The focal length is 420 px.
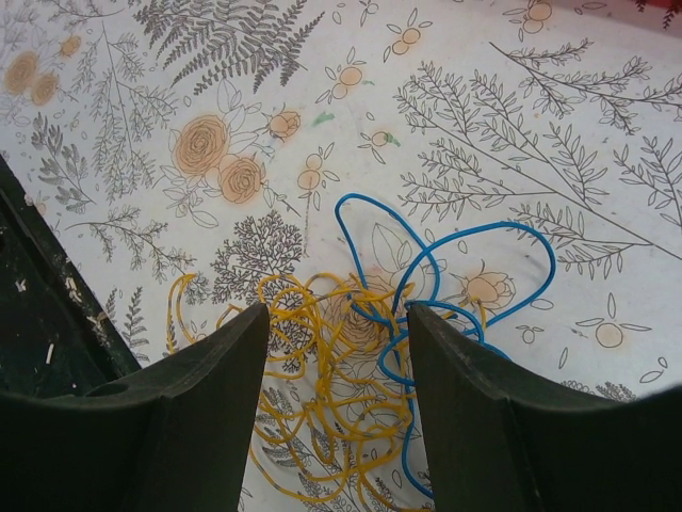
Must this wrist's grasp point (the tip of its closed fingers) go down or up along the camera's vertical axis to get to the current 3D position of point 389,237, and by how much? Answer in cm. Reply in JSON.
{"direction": "up", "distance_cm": 3.0}

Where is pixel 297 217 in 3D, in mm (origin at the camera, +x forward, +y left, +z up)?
(217, 23, 23)

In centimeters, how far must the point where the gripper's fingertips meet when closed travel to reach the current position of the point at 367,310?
4.5

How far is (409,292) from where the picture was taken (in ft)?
0.616

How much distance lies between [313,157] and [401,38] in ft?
0.252

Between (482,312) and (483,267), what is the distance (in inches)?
0.76

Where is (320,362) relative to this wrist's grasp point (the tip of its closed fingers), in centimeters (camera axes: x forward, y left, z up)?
(4.6, 0.9, -2.8)

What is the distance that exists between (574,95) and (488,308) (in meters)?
0.101

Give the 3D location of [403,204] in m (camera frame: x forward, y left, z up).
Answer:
(0.198, -0.029, 0.027)

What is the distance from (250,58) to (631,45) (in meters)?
0.196

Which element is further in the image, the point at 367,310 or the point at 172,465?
the point at 367,310

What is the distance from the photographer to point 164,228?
0.247 m

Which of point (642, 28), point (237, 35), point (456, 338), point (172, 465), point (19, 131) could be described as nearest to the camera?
point (172, 465)

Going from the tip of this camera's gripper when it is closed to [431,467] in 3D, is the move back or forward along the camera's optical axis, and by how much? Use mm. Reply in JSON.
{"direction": "back", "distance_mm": 37}

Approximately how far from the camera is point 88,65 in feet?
1.013

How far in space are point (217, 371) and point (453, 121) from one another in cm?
16.2

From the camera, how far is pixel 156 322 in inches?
9.24

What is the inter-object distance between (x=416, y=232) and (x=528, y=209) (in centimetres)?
4.8

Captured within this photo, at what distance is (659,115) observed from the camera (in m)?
0.167

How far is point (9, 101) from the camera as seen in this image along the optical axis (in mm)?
336

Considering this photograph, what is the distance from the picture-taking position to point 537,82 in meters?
0.188

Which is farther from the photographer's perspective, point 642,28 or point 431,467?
point 642,28

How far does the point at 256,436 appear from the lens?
0.199 m

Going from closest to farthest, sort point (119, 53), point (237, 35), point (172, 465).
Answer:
1. point (172, 465)
2. point (237, 35)
3. point (119, 53)

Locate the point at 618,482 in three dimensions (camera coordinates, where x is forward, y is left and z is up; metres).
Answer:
(0.042, -0.028, -0.022)

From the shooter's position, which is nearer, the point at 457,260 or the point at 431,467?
the point at 431,467

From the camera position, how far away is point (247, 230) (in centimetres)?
22.6
